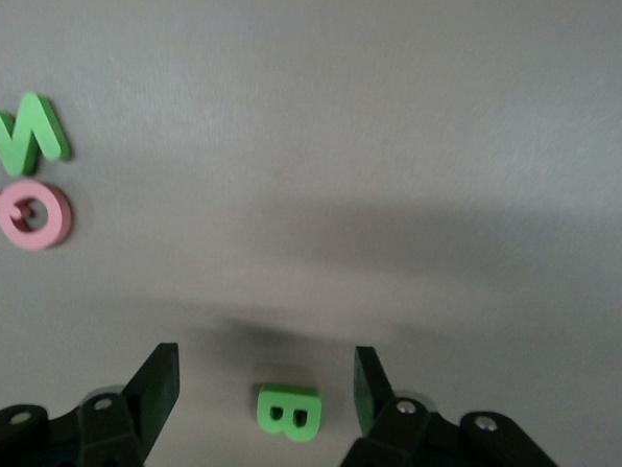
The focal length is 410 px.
- If the pink letter seen at <10, 203> were pushed toward the left edge of the photo, would it get horizontally farther from the small green letter seen at <289, 410>?
- yes
- From the camera's view, does putting your hand on the left side of the pink letter seen at <10, 203> and pushing move the pink letter seen at <10, 203> toward the small green letter seen at <289, 410>?
- yes
